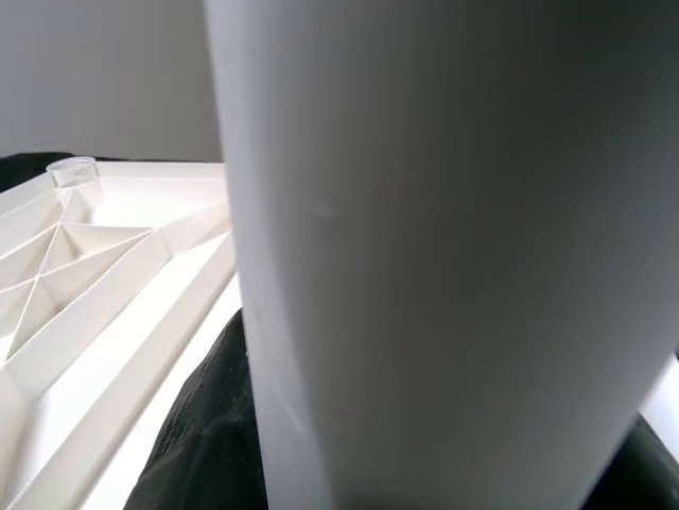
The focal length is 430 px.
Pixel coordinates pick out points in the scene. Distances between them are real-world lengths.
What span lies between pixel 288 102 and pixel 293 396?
0.145ft

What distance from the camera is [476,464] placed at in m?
0.06

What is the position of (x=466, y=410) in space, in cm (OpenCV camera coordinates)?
(1.8, 2.3, 6.1)

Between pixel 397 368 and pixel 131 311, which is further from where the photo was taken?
pixel 131 311

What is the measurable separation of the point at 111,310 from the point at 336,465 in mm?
281

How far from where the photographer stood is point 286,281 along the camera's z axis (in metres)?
0.07

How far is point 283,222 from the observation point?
0.205 ft

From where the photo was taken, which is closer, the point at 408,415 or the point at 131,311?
the point at 408,415

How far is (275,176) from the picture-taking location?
60mm

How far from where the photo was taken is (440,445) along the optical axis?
0.210ft

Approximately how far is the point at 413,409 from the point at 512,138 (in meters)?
0.04

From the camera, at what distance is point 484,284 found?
0.05 metres

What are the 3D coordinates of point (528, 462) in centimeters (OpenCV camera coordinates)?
(2.8, 3.2, 6.4)

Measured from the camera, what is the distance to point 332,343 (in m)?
0.06

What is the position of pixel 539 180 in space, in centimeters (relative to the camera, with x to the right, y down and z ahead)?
(2.3, -0.8, 5.0)

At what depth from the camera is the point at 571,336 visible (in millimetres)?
57

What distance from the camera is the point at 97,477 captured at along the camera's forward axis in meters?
0.19

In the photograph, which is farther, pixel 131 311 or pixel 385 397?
pixel 131 311

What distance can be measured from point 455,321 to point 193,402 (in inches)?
1.67

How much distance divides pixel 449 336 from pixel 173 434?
0.04 meters
